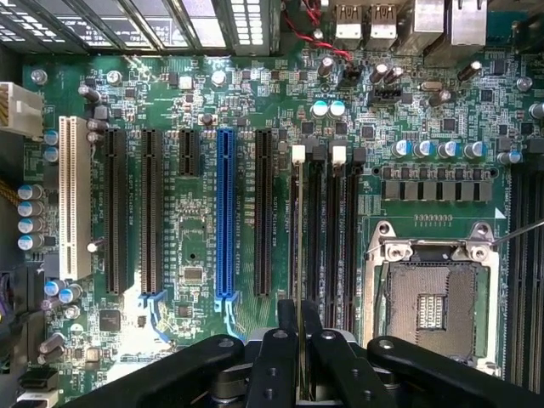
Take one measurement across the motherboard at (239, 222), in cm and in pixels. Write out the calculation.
Real span ≈ 26.6 cm
Edges: (39, 229), (509, 214)
Apparent span = √((509 − 39)² + (229 − 214)²) = 470 px
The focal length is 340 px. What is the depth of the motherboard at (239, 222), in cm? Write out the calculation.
Distance = focal length × real span / apparent span = 340 × 26.6 / 470 = 19.2 cm
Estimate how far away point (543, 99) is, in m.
0.187
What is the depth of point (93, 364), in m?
0.190
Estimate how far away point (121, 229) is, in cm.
18.5
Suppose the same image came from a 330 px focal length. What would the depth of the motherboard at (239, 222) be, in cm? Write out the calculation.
Distance = focal length × real span / apparent span = 330 × 26.6 / 470 = 18.7 cm
